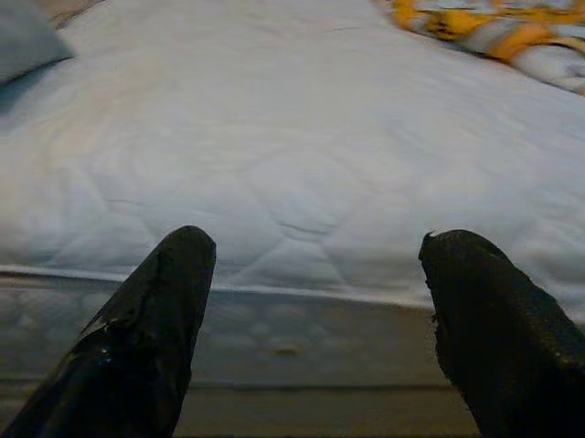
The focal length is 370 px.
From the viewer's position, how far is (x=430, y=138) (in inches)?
16.89

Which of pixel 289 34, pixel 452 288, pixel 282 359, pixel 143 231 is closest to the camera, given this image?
pixel 452 288

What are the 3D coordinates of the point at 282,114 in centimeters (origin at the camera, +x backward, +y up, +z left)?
(-45.4, 12.5, 1.1)

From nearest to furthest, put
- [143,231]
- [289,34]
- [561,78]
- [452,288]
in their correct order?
1. [452,288]
2. [143,231]
3. [561,78]
4. [289,34]

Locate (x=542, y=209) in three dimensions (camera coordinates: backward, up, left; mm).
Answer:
(-367, 6, -252)

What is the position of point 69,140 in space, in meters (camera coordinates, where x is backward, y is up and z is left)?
(-0.386, 0.080, 0.234)

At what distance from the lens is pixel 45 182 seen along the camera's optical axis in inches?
13.68

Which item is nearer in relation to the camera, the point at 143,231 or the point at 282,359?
the point at 143,231

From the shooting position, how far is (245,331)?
0.388 m

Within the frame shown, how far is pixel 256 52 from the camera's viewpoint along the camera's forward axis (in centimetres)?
59.5

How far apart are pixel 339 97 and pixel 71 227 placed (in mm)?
353

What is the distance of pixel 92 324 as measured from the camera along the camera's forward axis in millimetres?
63

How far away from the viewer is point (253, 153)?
395 millimetres

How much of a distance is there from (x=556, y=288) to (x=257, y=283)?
28.9 cm

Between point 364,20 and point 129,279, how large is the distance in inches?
31.90

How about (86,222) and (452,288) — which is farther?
(86,222)

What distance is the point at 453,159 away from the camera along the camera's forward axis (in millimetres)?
403

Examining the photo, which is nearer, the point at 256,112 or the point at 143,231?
the point at 143,231

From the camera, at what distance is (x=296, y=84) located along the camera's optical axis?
51.5 cm

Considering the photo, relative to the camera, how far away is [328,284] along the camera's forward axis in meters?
0.346

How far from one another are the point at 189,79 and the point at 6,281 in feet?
1.060

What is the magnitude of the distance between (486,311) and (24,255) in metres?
0.412

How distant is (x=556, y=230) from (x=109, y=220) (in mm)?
428
